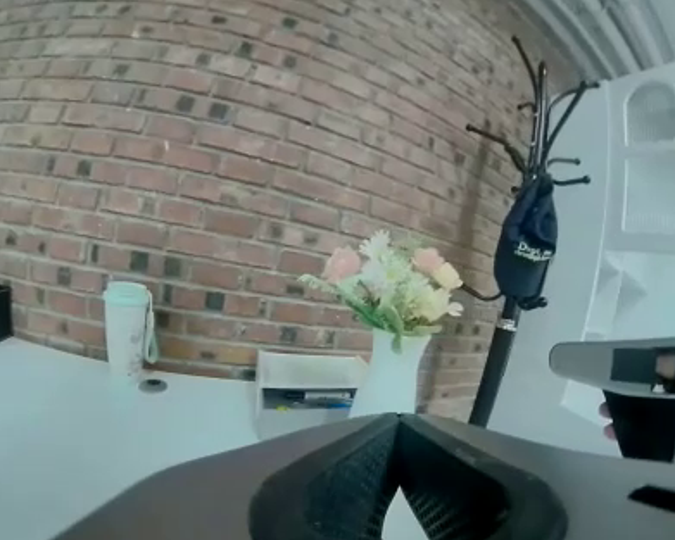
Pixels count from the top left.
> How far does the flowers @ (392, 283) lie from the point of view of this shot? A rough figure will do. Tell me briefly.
Seen from the camera, the flowers @ (392, 283) lies at a depth of 26 centimeters.
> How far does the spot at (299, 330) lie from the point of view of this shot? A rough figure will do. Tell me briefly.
Seen from the camera, the spot at (299, 330) lies at a depth of 63 centimeters.
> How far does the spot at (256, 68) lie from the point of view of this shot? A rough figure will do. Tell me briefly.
Seen from the camera, the spot at (256, 68) lies at a depth of 55 centimeters.
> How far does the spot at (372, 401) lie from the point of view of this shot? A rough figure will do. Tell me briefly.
Seen from the camera, the spot at (372, 401) lies at a depth of 32 centimeters.
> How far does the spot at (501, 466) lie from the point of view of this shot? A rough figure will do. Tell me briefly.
Seen from the camera, the spot at (501, 466) lies at a depth of 5 centimeters.
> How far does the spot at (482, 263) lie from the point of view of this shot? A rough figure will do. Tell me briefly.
Seen from the camera, the spot at (482, 263) lies at a depth of 78 centimeters.
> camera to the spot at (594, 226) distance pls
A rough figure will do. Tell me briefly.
Looking through the camera, the spot at (594, 226) is about 56 centimeters away.
